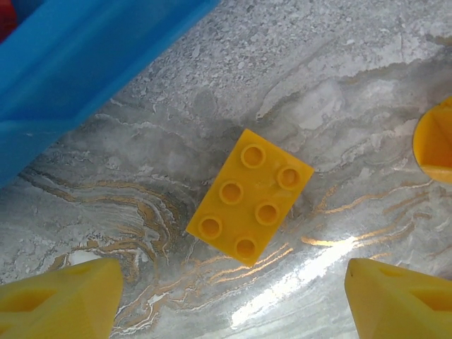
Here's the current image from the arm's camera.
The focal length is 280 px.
[request] If someone blew on the bin at 85,56 from the side facing away from the middle of the photo, which way would it drift in the image, left or right?
[reply] right
[request] Would the bin at 85,56 sit on the right once the photo is rotated through 180 degrees?
[reply] yes
